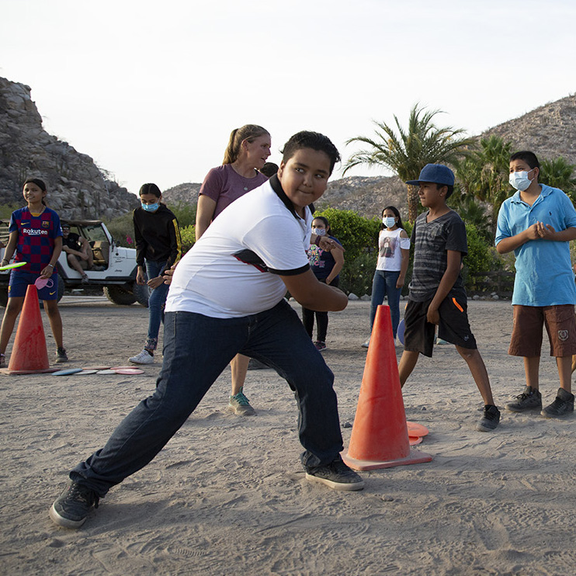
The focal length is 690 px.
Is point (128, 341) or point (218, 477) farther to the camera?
point (128, 341)

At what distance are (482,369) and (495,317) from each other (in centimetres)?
1012

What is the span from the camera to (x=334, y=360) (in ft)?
25.9

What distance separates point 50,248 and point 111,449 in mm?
4718

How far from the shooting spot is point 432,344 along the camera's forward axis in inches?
193

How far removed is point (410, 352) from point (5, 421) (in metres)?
2.93

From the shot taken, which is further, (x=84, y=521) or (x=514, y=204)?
(x=514, y=204)

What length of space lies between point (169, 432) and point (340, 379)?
3.66 meters

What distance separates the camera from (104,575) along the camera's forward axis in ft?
8.12

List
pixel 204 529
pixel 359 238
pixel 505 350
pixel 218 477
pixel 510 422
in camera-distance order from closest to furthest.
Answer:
1. pixel 204 529
2. pixel 218 477
3. pixel 510 422
4. pixel 505 350
5. pixel 359 238

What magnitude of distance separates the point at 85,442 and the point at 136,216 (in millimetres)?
3744

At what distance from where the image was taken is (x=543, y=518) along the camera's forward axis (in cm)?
305

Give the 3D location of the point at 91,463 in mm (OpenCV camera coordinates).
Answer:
(-879, 782, 3062)

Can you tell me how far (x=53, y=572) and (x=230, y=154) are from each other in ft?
10.5

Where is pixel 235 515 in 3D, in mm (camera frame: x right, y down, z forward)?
(-235, 1019, 3076)

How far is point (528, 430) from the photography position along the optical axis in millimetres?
4602

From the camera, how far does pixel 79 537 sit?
9.31 feet

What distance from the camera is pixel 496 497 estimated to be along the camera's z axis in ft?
10.9

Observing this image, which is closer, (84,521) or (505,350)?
(84,521)

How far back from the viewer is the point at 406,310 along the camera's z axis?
517cm

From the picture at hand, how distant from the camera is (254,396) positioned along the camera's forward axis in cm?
571

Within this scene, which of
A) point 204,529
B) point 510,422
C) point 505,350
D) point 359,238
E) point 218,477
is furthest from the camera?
point 359,238

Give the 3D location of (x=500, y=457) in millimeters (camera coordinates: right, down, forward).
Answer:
(1229, 982, 3967)
